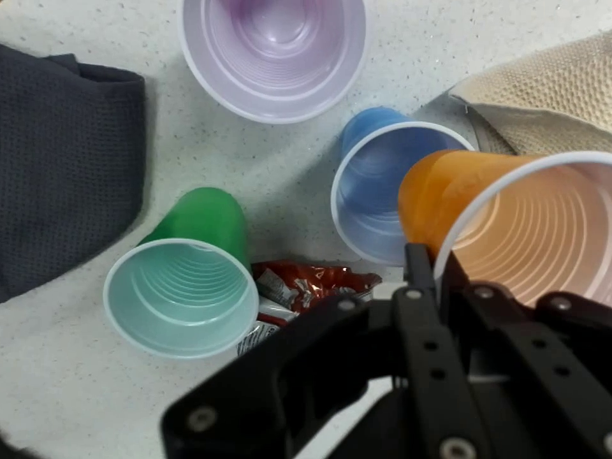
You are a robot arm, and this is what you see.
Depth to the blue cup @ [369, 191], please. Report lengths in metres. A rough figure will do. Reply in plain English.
Somewhere near 0.35 metres.
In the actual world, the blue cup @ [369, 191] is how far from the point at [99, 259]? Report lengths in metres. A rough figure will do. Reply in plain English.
Straight line: 0.24 metres.
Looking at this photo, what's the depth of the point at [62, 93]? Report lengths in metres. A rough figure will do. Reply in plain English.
Approximately 0.32 metres.
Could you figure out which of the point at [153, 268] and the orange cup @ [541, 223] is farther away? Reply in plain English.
The point at [153, 268] is further away.
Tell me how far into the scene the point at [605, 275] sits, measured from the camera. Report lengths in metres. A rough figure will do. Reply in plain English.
Close to 0.18 metres.
